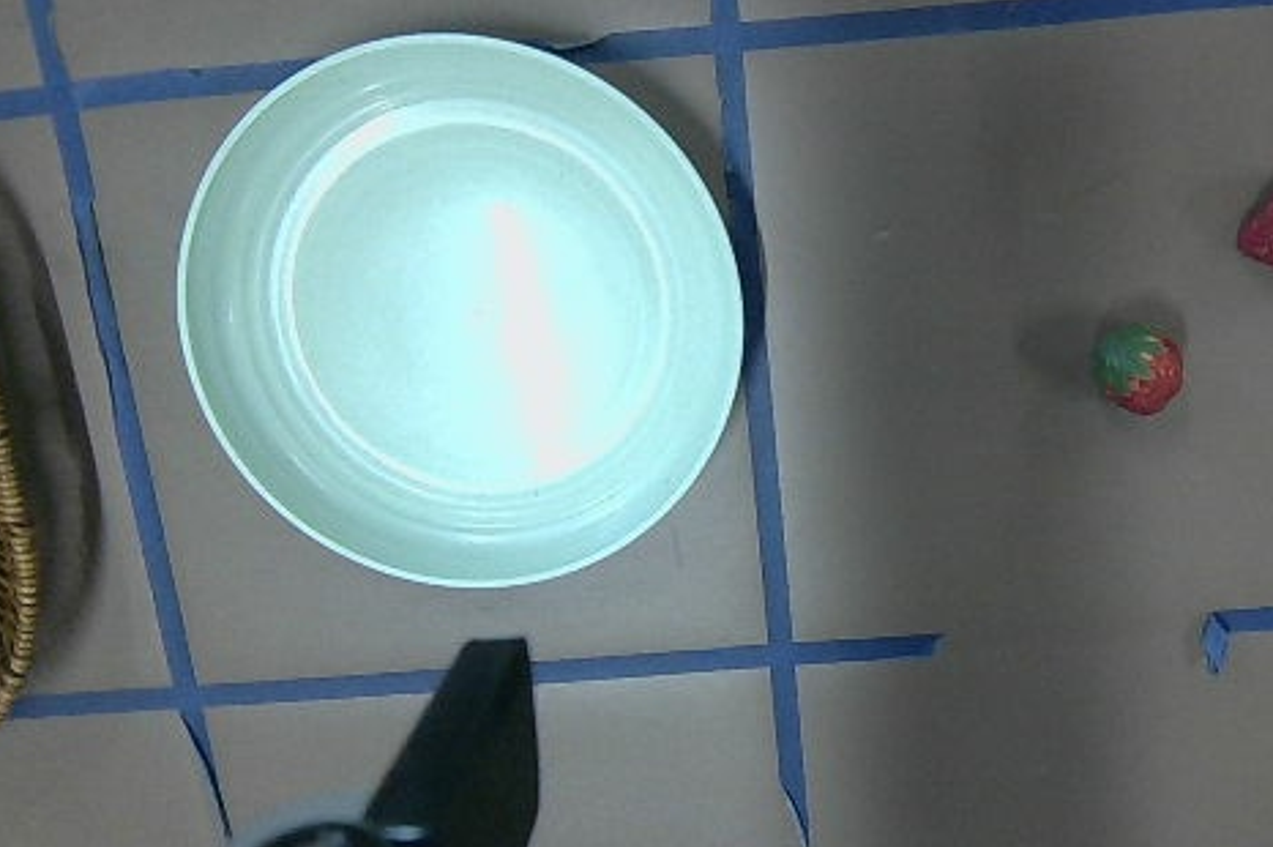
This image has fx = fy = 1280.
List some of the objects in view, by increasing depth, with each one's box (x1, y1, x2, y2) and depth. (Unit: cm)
1. red strawberry: [1095, 325, 1183, 415], 44.5 cm
2. light green plate: [178, 36, 743, 585], 46.6 cm

